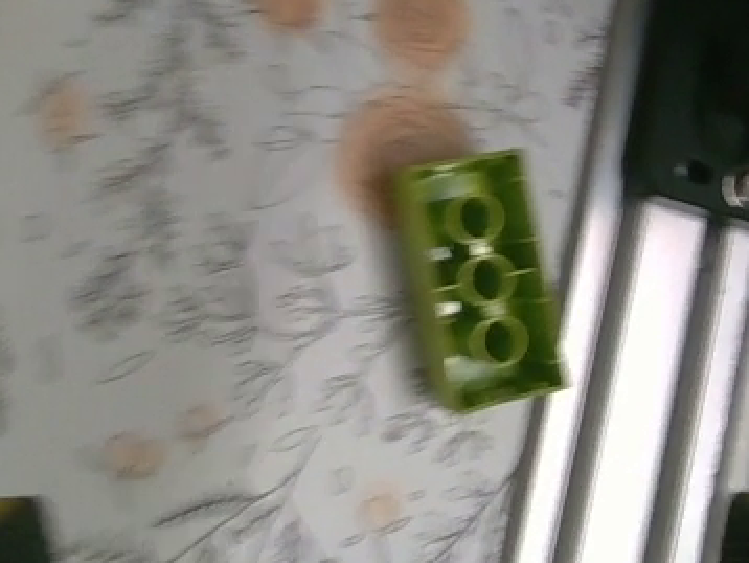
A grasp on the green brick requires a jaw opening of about 0.04m.
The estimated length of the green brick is 0.06m.
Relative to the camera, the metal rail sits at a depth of 0.24m.
